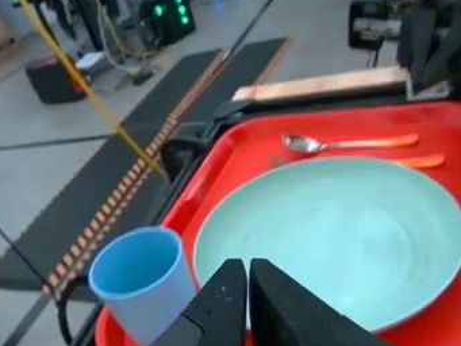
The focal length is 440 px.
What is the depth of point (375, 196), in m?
0.465
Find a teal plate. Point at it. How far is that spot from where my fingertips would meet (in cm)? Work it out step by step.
Where the fingertips would meet: at (247, 286), depth ~ 11.0 cm
Teal plate: at (354, 223), depth ~ 45.5 cm
Forward = object depth - fingertip depth = 45.5 - 11.0 = 34.5 cm
Right of the fingertips ~ 14.4 cm
Down from the fingertips ~ -0.5 cm
Straight-line distance = sqrt(forward**2 + right**2 + down**2) = sqrt(34.5**2 + 14.4**2 + (-0.5)**2) = 37.4 cm
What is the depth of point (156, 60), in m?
4.252
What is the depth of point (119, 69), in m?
4.282
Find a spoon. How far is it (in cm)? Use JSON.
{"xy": [300, 143], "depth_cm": 59.7}
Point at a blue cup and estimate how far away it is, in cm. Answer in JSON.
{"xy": [153, 307], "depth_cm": 33.7}
